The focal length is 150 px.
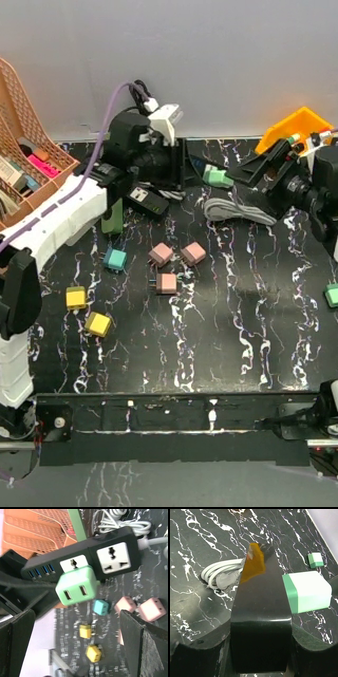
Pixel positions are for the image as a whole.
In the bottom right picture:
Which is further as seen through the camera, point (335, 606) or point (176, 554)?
point (335, 606)

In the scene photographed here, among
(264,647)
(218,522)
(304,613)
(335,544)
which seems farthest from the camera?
(335,544)

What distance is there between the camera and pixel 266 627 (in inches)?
2.95

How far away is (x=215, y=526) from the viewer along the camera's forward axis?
0.37 m

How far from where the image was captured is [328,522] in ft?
1.79

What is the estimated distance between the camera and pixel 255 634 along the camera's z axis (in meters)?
0.08

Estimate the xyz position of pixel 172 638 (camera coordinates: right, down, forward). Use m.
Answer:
(-0.153, 0.086, 0.291)

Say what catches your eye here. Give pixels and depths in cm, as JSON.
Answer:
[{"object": "mint-green plug", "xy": [306, 593], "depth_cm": 12.9}]

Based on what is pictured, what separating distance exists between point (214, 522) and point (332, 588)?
30.9cm

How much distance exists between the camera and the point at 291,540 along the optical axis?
47.3cm

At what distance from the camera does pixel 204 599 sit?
1.076ft

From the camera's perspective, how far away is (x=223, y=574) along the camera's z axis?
0.32 m

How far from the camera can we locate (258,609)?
0.08 m

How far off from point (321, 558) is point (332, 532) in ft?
0.40

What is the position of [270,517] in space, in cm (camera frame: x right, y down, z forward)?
(4.9, -22.5, 44.9)

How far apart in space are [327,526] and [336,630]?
0.38 m

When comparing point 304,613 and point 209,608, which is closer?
point 209,608

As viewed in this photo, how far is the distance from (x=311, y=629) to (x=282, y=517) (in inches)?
18.33
